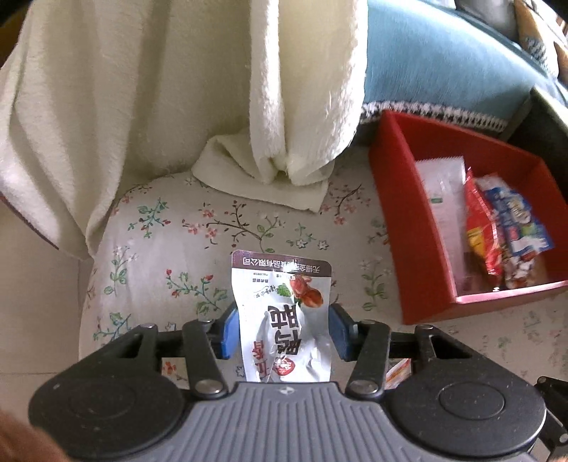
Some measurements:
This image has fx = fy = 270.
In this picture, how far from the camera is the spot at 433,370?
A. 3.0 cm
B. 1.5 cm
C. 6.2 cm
C
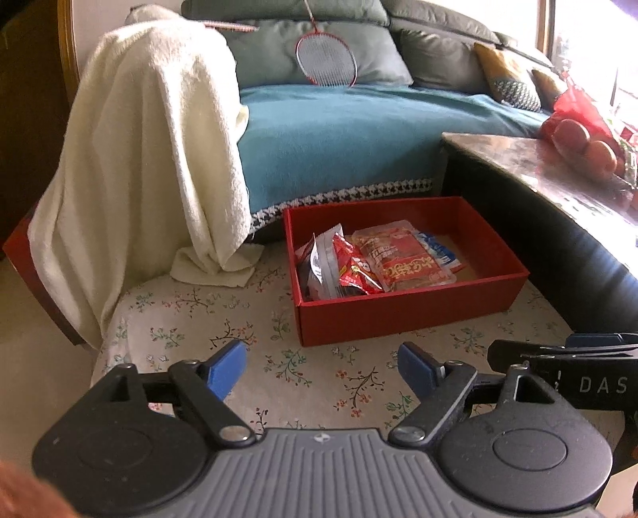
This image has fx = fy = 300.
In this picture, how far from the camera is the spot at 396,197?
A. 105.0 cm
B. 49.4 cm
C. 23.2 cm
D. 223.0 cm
B
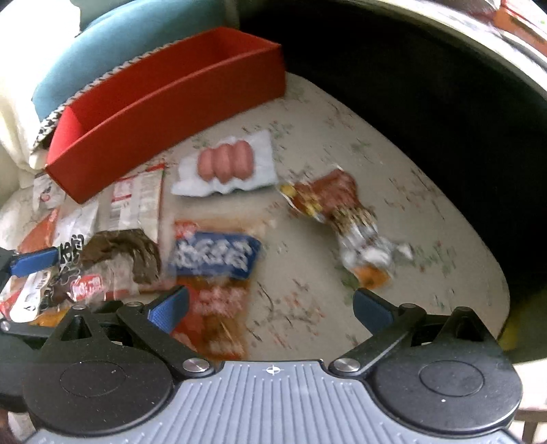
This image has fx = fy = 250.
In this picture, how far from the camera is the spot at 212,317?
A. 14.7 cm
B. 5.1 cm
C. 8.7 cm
A
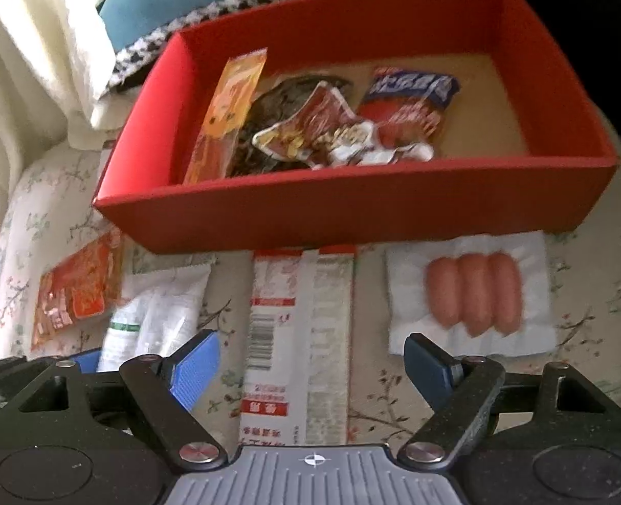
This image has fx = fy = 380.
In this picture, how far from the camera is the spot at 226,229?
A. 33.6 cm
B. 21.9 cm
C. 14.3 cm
B
